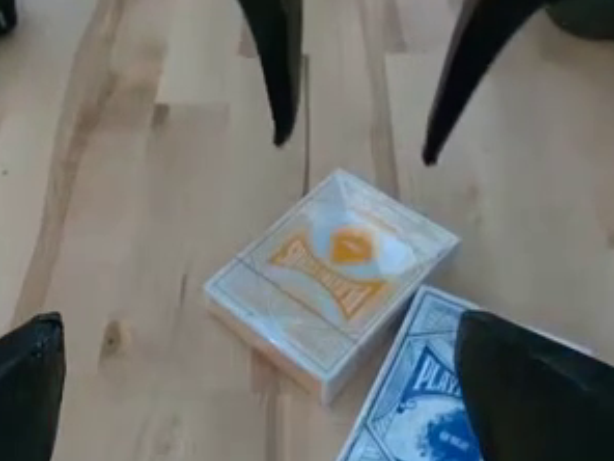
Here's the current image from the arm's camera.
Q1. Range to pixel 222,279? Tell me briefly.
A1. Approximately 28.0 cm.

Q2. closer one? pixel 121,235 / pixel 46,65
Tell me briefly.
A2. pixel 121,235

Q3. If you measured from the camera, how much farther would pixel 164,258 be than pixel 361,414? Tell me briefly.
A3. 6.2 cm more distance.

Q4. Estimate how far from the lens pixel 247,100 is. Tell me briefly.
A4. Its depth is about 38.0 cm.

